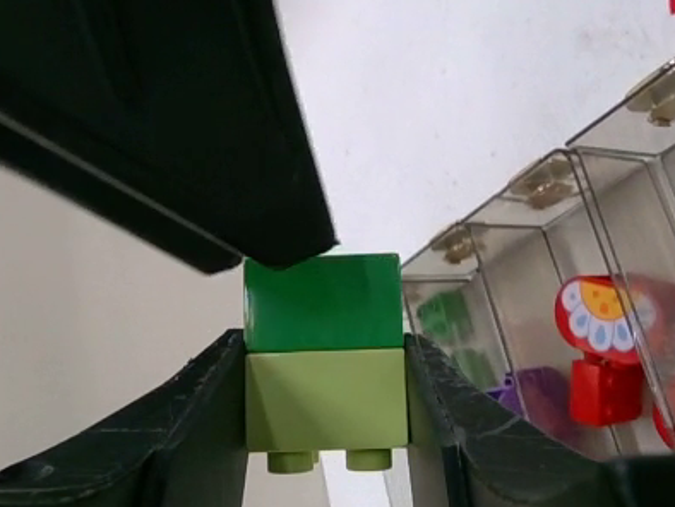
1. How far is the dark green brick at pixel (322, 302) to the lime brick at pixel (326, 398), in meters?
My estimate is 0.019 meters.
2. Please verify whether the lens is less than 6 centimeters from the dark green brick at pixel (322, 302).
no
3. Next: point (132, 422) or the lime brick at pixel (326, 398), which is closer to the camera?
Should be point (132, 422).
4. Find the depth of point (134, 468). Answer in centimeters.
Roughly 7.5 centimeters from the viewpoint.
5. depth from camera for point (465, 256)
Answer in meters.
Somewhere near 0.433 meters.
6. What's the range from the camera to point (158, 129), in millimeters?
Point (158, 129) sits about 96 millimeters away.
